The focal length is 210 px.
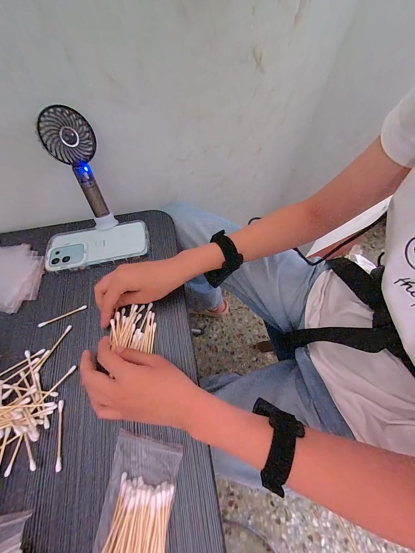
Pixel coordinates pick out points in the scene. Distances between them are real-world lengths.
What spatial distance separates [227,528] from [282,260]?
2.335 ft

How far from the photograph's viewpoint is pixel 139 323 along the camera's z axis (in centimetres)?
31.0

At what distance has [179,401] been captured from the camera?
22.6 cm

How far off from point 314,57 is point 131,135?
37.8 centimetres

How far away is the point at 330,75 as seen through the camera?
1.443 ft

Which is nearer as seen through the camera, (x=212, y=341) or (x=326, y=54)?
(x=326, y=54)

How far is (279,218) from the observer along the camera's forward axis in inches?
12.83

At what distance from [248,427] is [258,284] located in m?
0.24

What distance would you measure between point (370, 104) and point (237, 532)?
110.8 centimetres

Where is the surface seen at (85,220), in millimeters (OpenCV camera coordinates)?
(-232, -107, 404)

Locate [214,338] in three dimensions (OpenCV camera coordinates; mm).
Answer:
(24, 226, 780)

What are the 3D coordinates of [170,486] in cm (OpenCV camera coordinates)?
(-3.8, 21.5, 21.8)

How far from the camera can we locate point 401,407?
26.1 centimetres

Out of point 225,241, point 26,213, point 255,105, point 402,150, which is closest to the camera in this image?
point 402,150

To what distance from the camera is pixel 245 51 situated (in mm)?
338

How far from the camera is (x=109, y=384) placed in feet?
0.77

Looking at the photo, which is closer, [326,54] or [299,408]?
[299,408]

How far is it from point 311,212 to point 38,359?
42.9 centimetres

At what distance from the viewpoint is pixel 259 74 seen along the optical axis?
1.266 ft

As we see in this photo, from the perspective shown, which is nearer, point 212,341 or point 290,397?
point 290,397

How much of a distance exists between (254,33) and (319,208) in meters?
0.29

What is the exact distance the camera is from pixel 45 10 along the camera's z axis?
22.1 cm

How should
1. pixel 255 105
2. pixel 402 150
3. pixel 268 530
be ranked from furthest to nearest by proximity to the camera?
pixel 268 530
pixel 255 105
pixel 402 150
